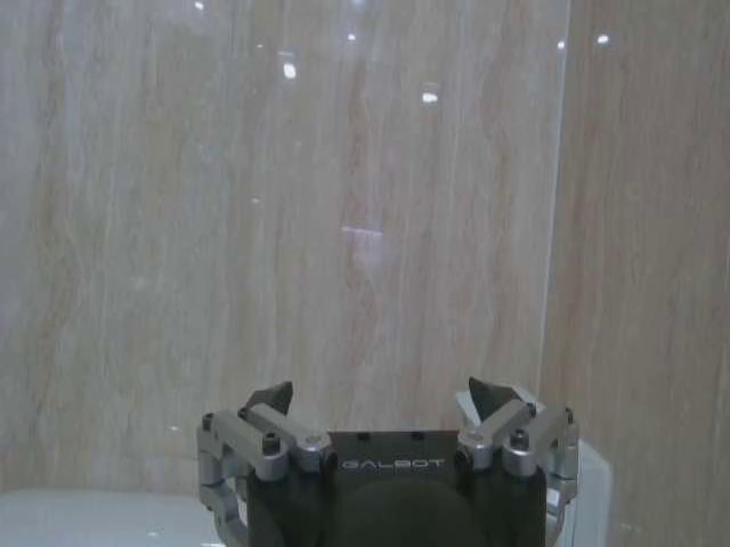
> What's the distance to pixel x=386, y=468 from the camera position?
12.1 centimetres
> depth check: pixel x=632, y=515 vs pixel x=215, y=172, which is farther
pixel x=215, y=172
> Pixel x=472, y=229 and pixel x=703, y=55: which is further from the camera?
pixel x=472, y=229
